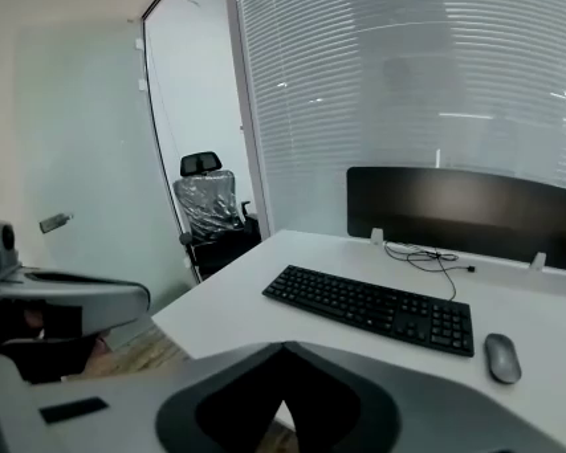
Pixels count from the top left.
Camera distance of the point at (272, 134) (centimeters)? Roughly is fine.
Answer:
77cm.
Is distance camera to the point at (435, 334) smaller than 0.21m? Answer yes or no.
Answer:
No.
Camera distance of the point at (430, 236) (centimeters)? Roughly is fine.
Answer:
53cm.
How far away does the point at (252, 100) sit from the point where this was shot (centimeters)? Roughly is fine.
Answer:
75cm.
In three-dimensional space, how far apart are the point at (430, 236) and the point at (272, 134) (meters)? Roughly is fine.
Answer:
0.67m.
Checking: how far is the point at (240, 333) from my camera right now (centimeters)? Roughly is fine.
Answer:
36cm.
